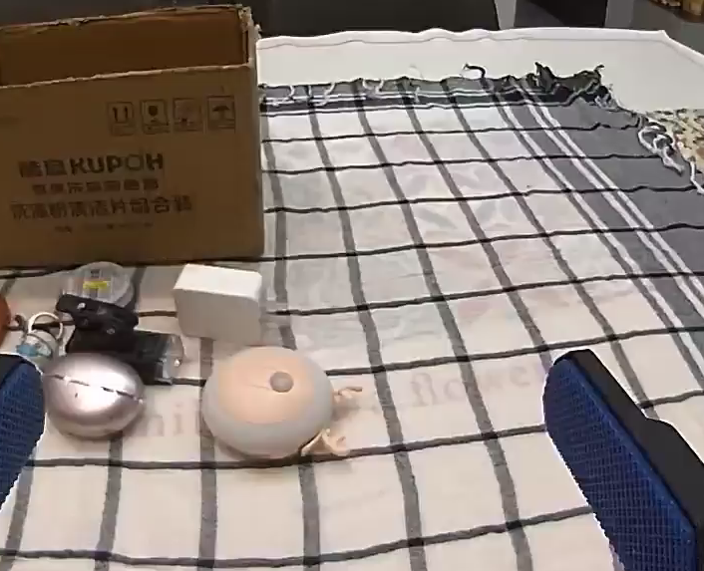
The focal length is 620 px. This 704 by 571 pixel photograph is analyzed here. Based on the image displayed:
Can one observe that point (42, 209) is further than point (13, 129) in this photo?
Yes

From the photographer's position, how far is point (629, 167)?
22.23 inches

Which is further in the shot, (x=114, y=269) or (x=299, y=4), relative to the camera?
(x=299, y=4)

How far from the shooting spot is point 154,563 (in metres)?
0.270

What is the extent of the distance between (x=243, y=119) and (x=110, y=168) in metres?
0.095

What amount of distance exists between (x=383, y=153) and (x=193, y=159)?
23.5 cm

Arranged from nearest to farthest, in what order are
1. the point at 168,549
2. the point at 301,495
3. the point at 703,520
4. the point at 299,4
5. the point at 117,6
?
1. the point at 703,520
2. the point at 168,549
3. the point at 301,495
4. the point at 117,6
5. the point at 299,4

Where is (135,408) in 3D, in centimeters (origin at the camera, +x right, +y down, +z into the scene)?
(-11.7, 7.1, 32.2)

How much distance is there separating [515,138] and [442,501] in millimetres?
411

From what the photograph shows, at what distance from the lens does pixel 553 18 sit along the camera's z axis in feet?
11.044

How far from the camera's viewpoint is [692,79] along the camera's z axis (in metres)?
0.771

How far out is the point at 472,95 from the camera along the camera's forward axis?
0.680 m

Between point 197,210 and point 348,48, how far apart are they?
0.484 metres

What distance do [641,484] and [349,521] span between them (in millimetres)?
240

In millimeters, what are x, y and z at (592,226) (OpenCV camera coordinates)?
(203, -43, 490)

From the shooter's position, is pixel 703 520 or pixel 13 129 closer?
pixel 703 520

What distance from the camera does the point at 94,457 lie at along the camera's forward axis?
0.312 meters

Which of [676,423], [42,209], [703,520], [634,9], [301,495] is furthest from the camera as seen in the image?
[634,9]

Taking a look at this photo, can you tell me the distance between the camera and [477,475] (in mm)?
318

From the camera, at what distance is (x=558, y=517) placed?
0.297 meters

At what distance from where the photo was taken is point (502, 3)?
65.93 inches

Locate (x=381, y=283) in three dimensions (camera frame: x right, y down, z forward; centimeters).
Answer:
(2.1, -0.1, 43.3)

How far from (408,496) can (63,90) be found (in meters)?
0.306
